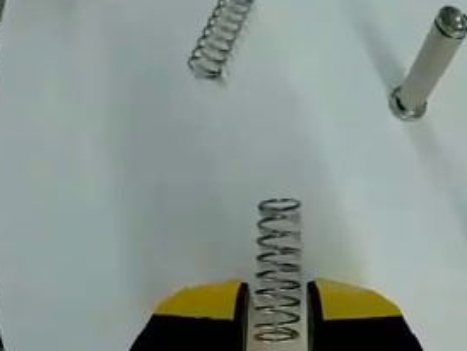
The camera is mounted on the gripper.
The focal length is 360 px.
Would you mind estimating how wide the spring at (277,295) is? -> 1.5 cm
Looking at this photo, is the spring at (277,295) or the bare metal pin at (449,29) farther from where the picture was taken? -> the spring
